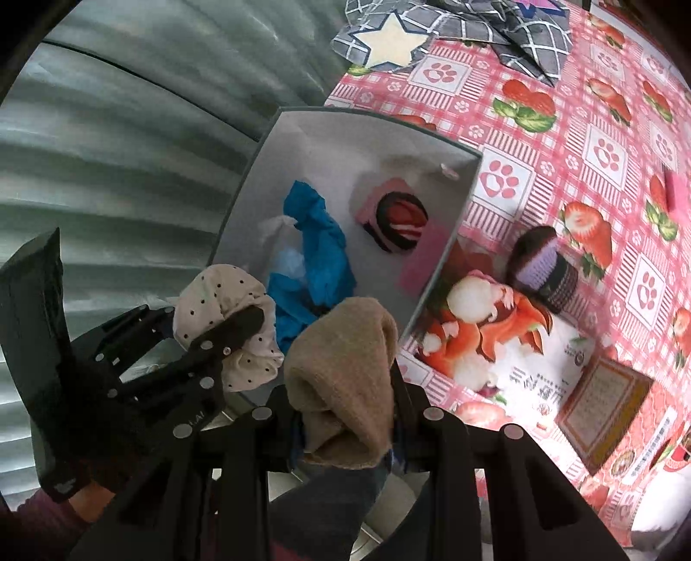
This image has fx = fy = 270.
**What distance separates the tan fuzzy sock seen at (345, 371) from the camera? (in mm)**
It's roughly 78 mm from the lens.

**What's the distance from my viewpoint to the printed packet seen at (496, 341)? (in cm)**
I'd say 23.6 cm.

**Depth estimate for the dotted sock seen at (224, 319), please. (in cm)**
The depth is 17.5 cm.

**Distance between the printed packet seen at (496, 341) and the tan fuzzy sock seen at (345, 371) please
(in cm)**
21.9 cm

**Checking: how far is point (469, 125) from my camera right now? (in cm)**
Maybe 23.9 cm.

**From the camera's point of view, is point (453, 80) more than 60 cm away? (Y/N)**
N

